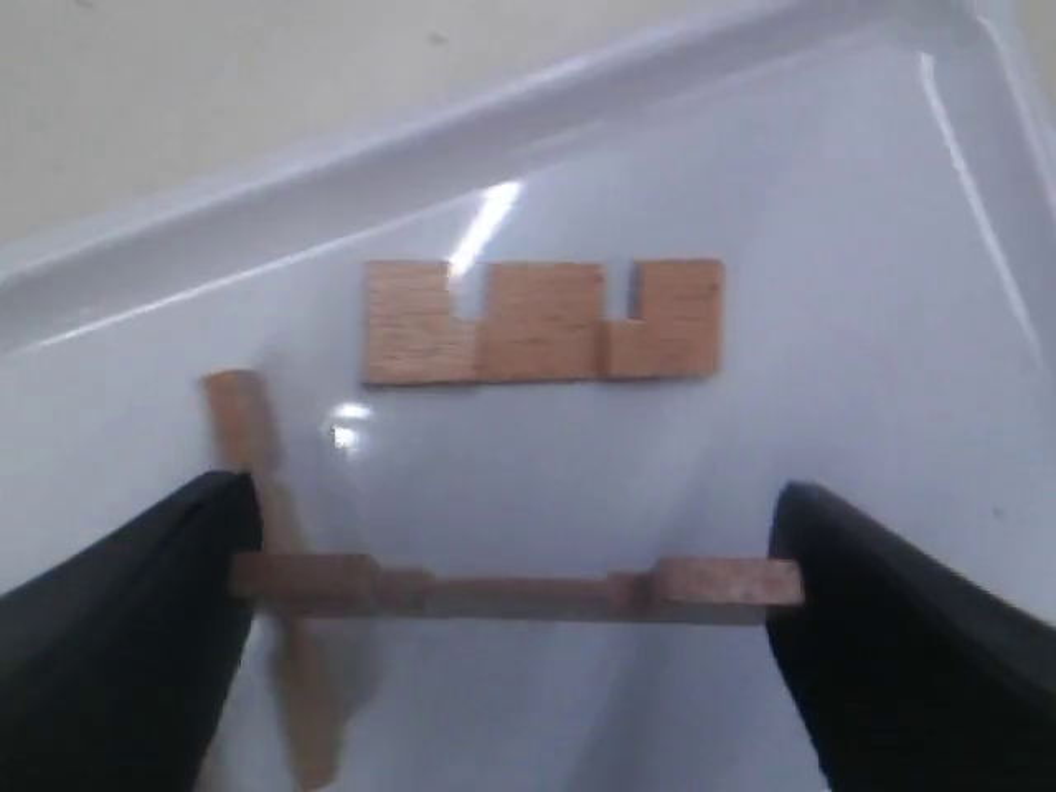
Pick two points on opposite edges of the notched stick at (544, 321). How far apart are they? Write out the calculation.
Actual size ≈ 7.5 cm
Opposite edges: (366, 323), (721, 321)
Apparent size = √((721 − 366)² + (323 − 321)²) = 355 px
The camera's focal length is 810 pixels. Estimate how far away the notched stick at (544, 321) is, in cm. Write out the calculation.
Distance from the camera = focal length × actual size / apparent size = 810 × 7.5 / 355 = 17.1 cm
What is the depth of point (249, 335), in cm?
16.7
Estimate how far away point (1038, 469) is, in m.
0.179
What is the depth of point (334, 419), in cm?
16.8
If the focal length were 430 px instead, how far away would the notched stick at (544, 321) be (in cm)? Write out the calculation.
Distance from the camera = focal length × actual size / apparent size = 430 × 7.5 / 355 = 9.1 cm
